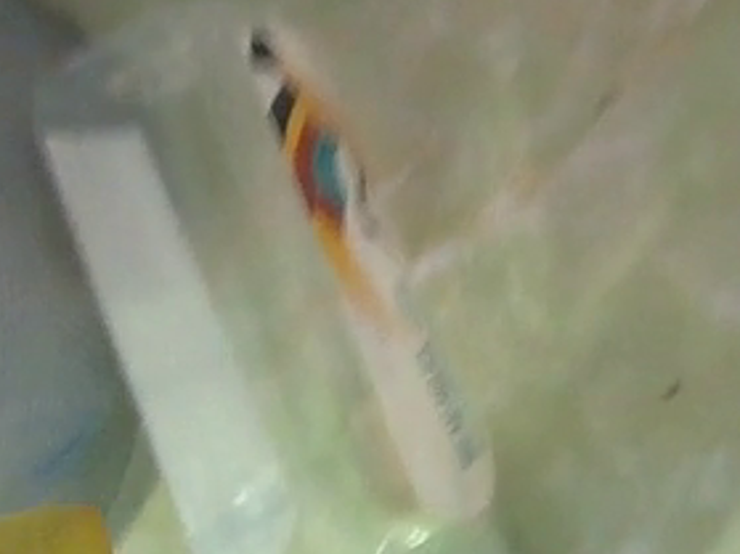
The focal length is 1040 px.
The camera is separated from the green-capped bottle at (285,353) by 22.9cm.
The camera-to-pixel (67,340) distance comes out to 26.0cm.
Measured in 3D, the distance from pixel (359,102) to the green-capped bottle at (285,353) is 7.9cm.
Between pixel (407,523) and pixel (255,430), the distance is 3.9cm.
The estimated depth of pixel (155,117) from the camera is 22.8cm.
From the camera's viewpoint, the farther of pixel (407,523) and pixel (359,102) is pixel (359,102).
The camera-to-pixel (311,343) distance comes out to 23.0cm.
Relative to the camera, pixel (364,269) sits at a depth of 23.3cm.
